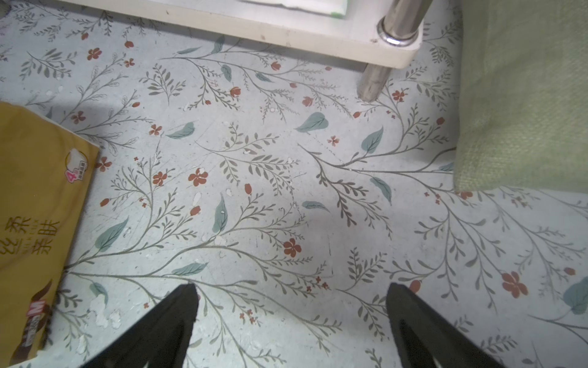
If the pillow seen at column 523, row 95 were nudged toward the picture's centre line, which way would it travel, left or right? left
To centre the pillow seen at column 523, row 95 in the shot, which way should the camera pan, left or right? right
